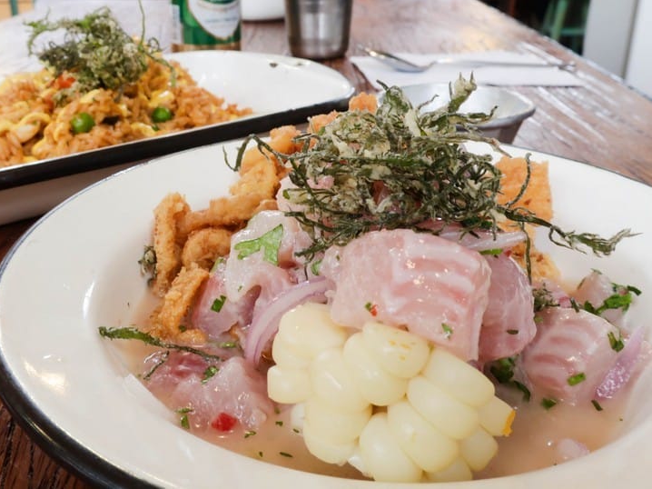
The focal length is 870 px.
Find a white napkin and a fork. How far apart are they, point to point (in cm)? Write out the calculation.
White napkin: at (467, 69), depth ≈ 75.4 cm
Fork: at (422, 67), depth ≈ 74.4 cm
Difference across the image ≈ 4.1 cm
Depth difference = 75.4 − 74.4 = 1.0 cm
Distance = √(difference across the image² + depth difference²) = √(4.1² + 1.0²) = 4.2 cm
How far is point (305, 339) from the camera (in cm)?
34.9
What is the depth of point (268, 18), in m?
1.014
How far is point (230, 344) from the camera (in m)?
0.400
